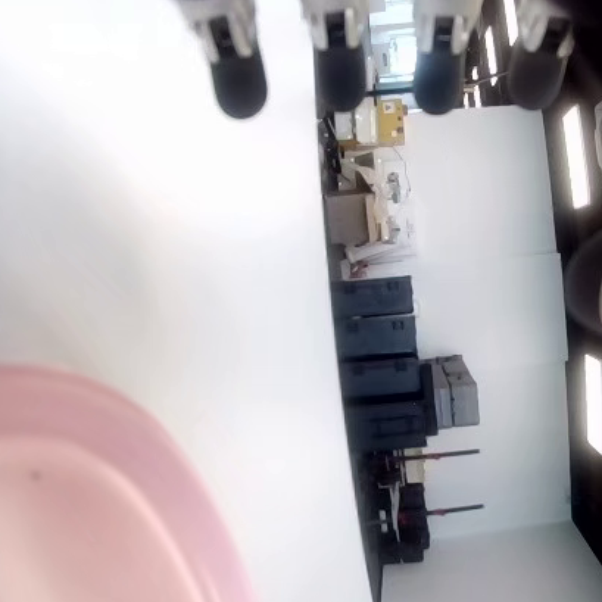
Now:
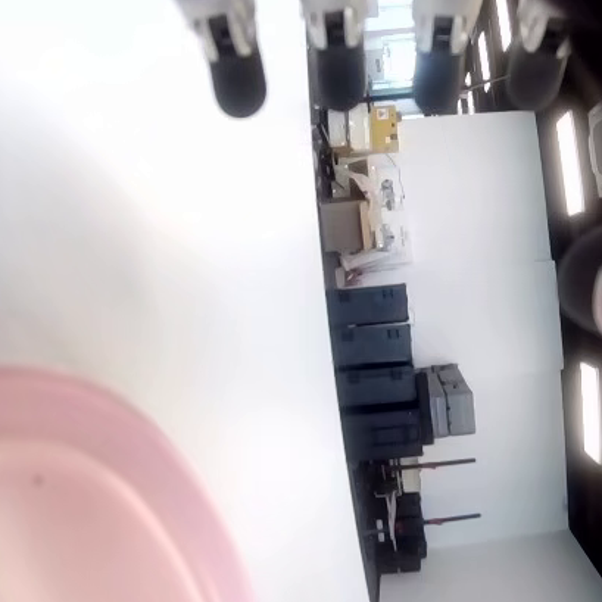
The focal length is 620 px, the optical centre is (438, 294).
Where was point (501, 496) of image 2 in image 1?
[504, 488]
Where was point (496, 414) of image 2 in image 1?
[501, 405]
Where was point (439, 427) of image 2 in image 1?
[443, 418]
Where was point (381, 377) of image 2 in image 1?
[386, 368]
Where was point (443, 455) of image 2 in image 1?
[447, 446]
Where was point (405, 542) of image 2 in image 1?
[408, 533]
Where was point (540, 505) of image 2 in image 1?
[544, 497]
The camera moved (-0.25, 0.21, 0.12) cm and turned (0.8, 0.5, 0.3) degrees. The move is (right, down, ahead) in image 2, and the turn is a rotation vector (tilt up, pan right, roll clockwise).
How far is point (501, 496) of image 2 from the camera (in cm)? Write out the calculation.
Match in image 1: (504, 488)
Lens distortion: too large to triangulate
Estimated depth ≈ 478.7 cm
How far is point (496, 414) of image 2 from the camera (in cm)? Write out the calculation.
Match in image 1: (501, 405)
Lens distortion: small
With the camera's turn undone = (501, 405) rotated by (-0.8, -0.5, -0.3) degrees = (496, 414)
Disparity in x = 496 − 496 = 0 px, too small to triangulate
Estimated depth ≈ 474.5 cm
